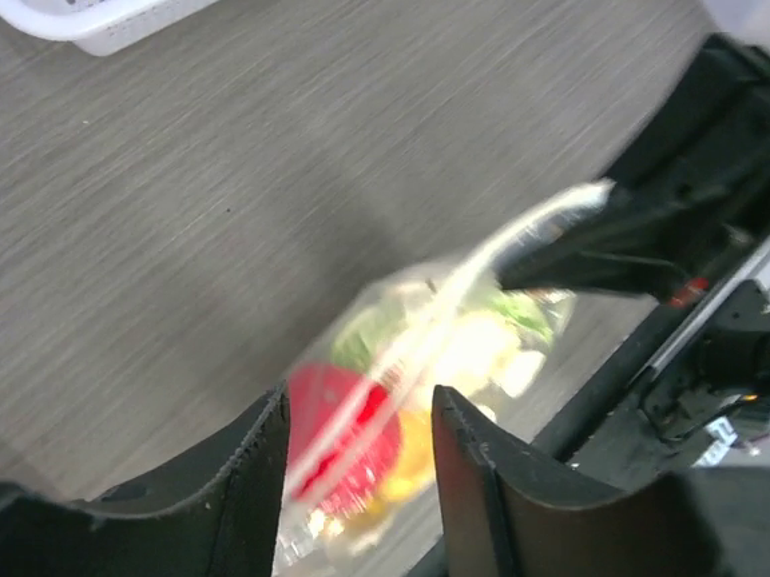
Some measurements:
The basket @ <102, 27> is placed, relative to the red fruit @ <316, 400>, to the left in this shot.
Looking at the image, the basket @ <102, 27> is positioned relative to the red fruit @ <316, 400> in this vertical direction: up.
